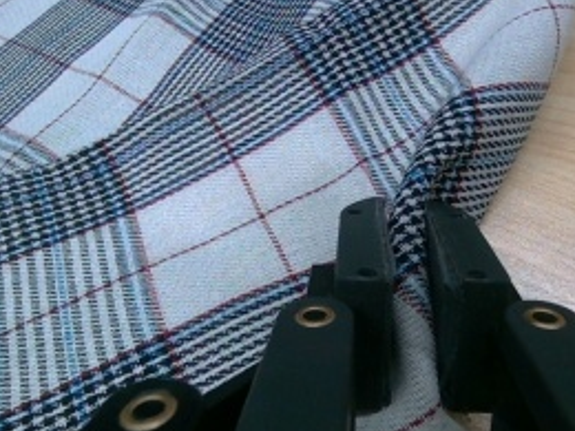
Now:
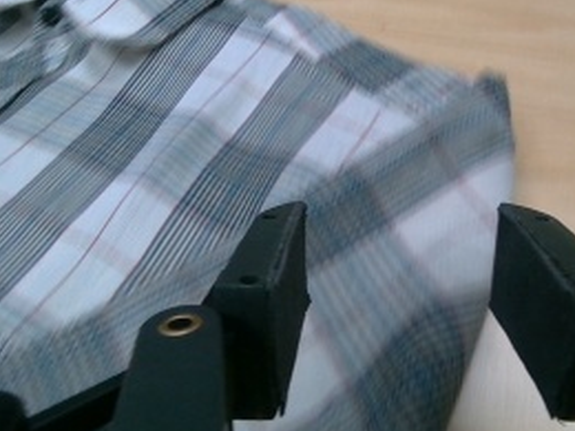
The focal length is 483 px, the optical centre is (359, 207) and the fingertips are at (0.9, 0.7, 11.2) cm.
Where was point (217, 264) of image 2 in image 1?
[240, 91]
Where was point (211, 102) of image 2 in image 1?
out of view
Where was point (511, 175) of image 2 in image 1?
out of view
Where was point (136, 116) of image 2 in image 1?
out of view
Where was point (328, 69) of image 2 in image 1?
out of view
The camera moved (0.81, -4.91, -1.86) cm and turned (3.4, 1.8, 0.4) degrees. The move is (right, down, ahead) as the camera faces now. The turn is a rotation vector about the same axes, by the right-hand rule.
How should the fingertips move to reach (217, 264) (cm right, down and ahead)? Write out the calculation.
Match in image 1: (240, 91)
Lens distortion: small
Corrected for the turn = (240, 91) rotated by (-3.4, -1.8, -0.4) degrees = (225, 121)
Shift in y = 121 - 264 = -143 px
Pixels from centre = 121 - 207 = -86 px
Depth = (focal length × move down - pixels from centre × move ahead) / shift = (483 × (-4.91) - (-86) × (-1.86)) / (-143) = (-2371.53 - 159.96) / (-143) = -2531.49 / (-143) = 17.7 cm
Right of the camera = (x - centre x) × depth / focal length = (217 - 359) × 17.7 / 483 = -5.2 cm
Down from the camera = (y - centre y) × depth / focal length = (264 - 207) × 17.7 / 483 = 2.1 cm
Offset = (right, down, depth) - fingertips = (-5.2, 2.1, 17.7) - (0.9, 0.7, 11.2) = (-6.1, 1.4, 6.5) cm
Is that point where the fingertips would close? no
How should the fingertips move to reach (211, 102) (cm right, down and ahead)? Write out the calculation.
Match in image 1: out of view, so can't triangulate
Estimated depth ≈ 21.4 cm
Right of the camera = (x - centre x) × depth / focal length = (211 - 359) × 21.4 / 483 = -6.6 cm
Down from the camera = (y - centre y) × depth / focal length = (102 - 207) × 21.4 / 483 = -4.7 cm
Offset = (right, down, depth) - fingertips = (-6.6, -4.7, 21.4) - (0.9, 0.7, 11.2) = (-7.5, -5.4, 10.2) cm
Is that point where the fingertips would close? no
